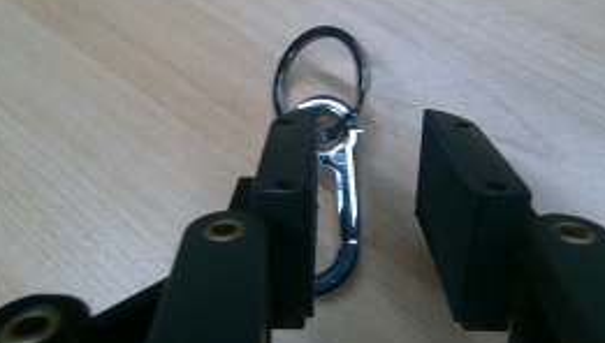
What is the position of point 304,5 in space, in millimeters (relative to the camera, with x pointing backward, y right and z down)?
(-145, 1, -49)

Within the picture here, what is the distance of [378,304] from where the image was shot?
114 mm

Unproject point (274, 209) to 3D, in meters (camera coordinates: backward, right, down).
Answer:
(-0.073, -0.004, 0.005)

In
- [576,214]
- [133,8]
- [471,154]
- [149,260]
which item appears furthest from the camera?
[133,8]

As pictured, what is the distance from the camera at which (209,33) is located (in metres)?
0.150

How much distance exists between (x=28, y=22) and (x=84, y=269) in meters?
0.090

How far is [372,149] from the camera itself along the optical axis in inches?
4.89

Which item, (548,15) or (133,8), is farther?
(133,8)

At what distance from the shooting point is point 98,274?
0.436 ft

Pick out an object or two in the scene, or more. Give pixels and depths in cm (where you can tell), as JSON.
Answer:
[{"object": "metal clip", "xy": [341, 205], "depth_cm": 12.1}, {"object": "ring", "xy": [323, 70]}]

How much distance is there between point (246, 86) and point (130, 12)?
0.169ft

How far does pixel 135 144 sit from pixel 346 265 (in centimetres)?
6.9

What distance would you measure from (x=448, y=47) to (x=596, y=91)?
3.8 cm

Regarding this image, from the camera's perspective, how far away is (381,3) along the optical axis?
0.139 m

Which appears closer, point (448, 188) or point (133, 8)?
point (448, 188)

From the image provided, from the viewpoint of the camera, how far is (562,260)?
0.061 metres

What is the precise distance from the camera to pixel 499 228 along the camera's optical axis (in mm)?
70

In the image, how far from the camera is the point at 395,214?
4.71 inches
